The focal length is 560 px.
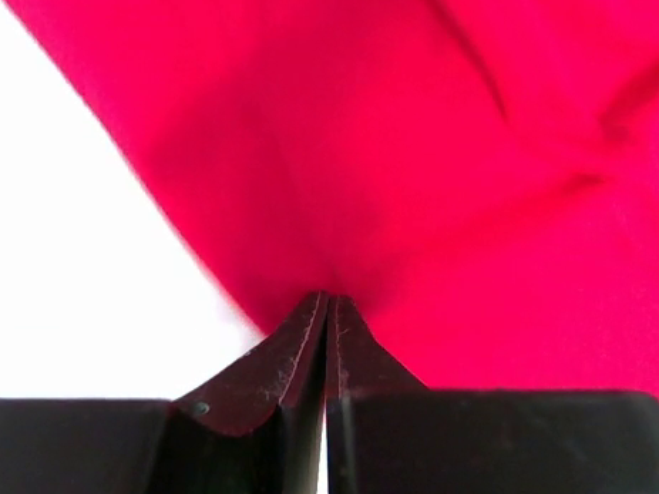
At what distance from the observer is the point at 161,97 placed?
0.420ft

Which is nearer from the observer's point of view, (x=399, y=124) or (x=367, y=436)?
(x=367, y=436)

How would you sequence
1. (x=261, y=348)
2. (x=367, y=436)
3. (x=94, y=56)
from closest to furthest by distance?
(x=367, y=436)
(x=261, y=348)
(x=94, y=56)

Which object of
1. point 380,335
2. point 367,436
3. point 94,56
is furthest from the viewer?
point 380,335

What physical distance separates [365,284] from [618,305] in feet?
0.251

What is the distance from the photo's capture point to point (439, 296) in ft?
0.491

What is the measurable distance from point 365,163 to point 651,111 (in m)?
0.075

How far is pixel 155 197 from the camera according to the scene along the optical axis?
5.40 inches

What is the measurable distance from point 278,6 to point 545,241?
91mm

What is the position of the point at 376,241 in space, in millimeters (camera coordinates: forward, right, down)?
(143, 12, -1)

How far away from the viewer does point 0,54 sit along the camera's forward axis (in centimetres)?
12.2

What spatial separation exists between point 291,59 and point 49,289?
8.3cm

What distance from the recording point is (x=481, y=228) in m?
0.146

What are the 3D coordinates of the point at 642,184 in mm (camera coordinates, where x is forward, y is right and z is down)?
(146, 84, -17)

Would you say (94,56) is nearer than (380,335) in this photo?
Yes

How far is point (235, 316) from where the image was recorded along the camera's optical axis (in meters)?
0.152

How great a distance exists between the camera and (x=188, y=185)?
137 millimetres

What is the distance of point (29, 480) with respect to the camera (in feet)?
0.106

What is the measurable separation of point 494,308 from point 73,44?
0.124 m

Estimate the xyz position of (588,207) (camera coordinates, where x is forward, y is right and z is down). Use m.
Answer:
(0.148, 0.070, -0.011)

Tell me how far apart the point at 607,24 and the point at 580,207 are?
46mm

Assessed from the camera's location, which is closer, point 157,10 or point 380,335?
point 157,10

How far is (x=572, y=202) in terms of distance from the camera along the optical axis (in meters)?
0.147
